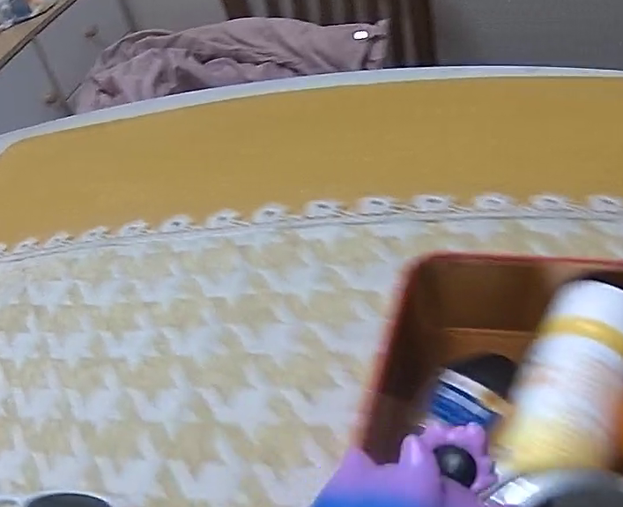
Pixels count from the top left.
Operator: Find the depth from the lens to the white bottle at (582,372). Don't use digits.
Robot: Twenty-three centimetres.
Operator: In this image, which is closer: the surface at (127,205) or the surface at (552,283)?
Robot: The surface at (552,283).
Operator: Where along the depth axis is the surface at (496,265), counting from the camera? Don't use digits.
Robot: Twenty-seven centimetres.
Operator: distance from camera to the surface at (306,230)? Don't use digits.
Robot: Forty-one centimetres.
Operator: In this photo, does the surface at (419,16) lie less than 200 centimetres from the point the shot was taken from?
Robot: Yes.
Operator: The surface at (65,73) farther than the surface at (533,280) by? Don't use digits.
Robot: Seventy-eight centimetres.
